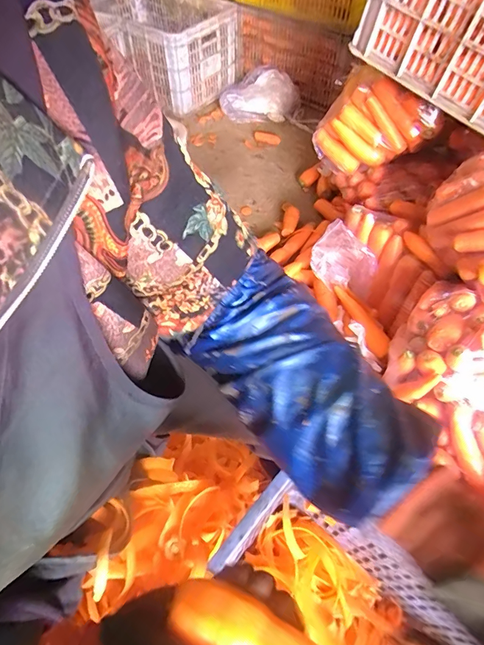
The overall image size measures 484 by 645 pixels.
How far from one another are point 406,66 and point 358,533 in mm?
773

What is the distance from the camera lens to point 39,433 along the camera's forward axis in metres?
0.212

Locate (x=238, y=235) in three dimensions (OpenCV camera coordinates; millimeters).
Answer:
(-3, -63, 283)

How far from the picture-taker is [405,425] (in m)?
0.257

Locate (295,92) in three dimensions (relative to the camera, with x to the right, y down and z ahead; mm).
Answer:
(198, -853, 1465)

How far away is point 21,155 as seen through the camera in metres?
0.162

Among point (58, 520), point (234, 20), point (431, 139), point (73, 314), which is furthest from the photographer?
point (234, 20)

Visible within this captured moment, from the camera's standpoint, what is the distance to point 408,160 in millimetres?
932

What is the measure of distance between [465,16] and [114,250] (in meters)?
0.713

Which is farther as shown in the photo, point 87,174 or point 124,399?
point 124,399

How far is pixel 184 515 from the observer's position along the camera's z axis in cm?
49.3

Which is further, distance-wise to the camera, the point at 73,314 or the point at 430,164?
the point at 430,164

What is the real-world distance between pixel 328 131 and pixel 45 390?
3.090 feet

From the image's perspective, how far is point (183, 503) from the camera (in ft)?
1.652

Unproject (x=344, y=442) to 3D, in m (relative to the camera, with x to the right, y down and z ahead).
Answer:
(0.069, 0.081, 0.267)

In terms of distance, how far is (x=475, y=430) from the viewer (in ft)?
2.099

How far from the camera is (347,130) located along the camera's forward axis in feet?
3.008

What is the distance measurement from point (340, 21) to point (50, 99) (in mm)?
1368

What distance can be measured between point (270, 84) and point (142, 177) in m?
1.492

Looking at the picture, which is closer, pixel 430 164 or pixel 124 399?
pixel 124 399

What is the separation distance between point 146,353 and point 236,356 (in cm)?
6.6

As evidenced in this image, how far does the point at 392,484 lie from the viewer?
0.239 m

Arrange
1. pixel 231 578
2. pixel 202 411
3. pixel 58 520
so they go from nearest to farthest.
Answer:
pixel 58 520 < pixel 231 578 < pixel 202 411
